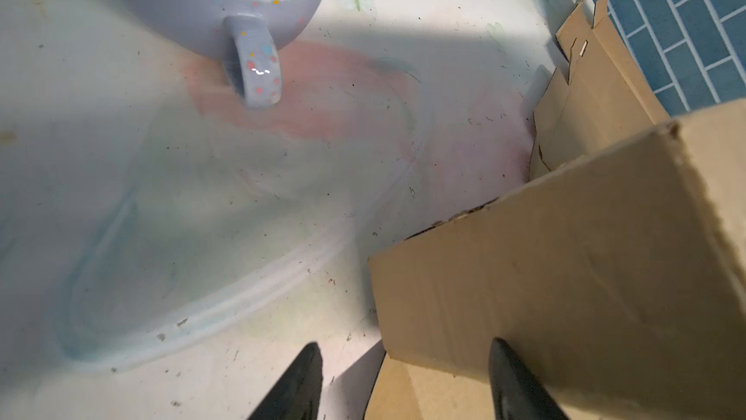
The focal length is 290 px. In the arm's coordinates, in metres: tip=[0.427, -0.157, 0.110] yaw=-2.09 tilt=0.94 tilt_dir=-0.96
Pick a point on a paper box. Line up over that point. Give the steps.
Paper box: at (634, 267)
Going straight down, the gripper lands at: (315, 330)
Error right in the picture ≈ 0.019 m
Error up in the picture ≈ 0.020 m
Picture right, in the arm's axes = (cos(yaw), sin(yaw)) = (cos(-2.09), sin(-2.09)) = (-0.496, -0.868)
Picture up, in the arm's axes = (-sin(yaw), cos(yaw)) = (0.868, -0.496)
Move = error right × picture right + error up × picture up = 0.019 × (-0.496, -0.868) + 0.020 × (0.868, -0.496) = (0.008, -0.026) m
Goal = tip + move = (0.427, -0.157) + (0.008, -0.026) = (0.435, -0.183) m
Length of the move = √(0.008² + (-0.026)²) = 0.027 m
Lined up to begin with (within 0.02 m)? 0.027 ≥ 0.02, so no
